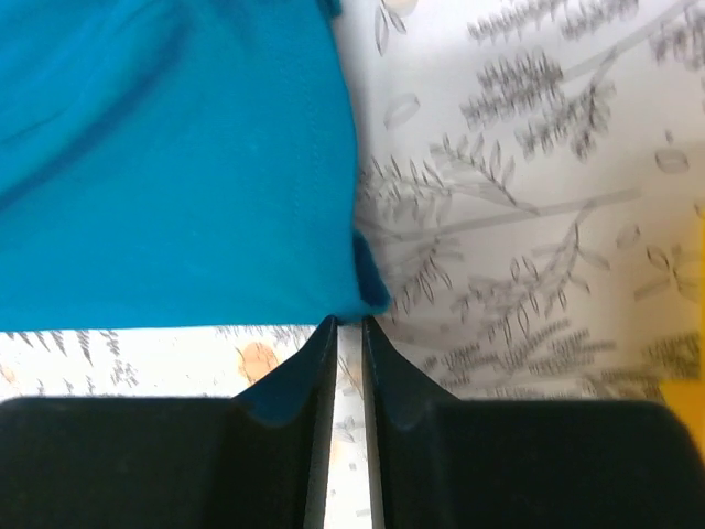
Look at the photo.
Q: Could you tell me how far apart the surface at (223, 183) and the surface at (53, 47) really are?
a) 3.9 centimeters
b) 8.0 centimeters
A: b
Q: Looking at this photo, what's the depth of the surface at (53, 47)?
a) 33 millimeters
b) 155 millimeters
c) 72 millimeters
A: b
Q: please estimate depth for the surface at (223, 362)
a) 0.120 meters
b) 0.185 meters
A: b
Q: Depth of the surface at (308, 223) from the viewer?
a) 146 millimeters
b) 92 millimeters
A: a
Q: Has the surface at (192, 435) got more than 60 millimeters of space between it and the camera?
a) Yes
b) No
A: b
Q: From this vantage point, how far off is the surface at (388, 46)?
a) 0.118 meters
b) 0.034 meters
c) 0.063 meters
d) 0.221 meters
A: a
